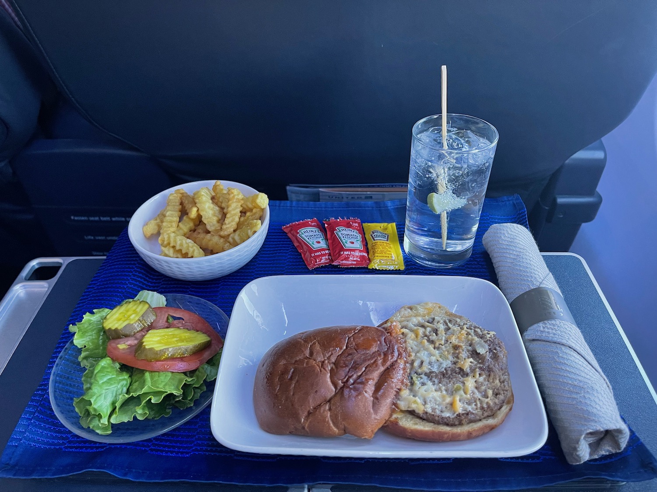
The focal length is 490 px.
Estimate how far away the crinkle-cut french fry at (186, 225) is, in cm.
45.5
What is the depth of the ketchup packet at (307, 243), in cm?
49.0
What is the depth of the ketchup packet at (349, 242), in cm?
48.0
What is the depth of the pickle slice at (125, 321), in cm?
35.9
